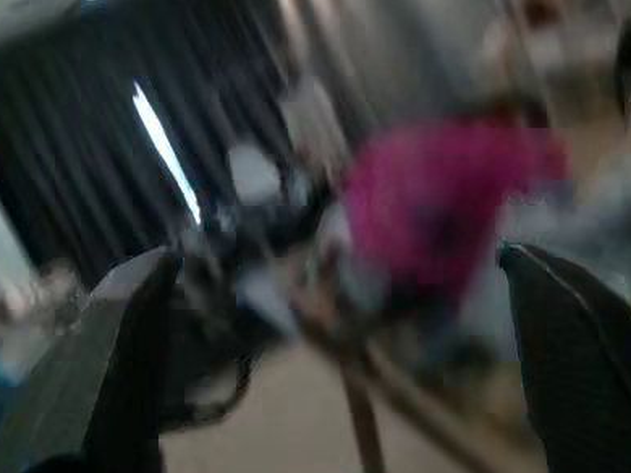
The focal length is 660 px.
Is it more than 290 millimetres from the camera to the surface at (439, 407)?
Yep.
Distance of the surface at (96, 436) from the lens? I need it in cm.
6.9 centimetres.
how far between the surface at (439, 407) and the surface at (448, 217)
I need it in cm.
15.4 centimetres.
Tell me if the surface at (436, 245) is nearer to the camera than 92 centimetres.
Yep.
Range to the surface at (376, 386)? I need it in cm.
62.2 centimetres.
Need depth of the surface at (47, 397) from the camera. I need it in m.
0.071 metres.
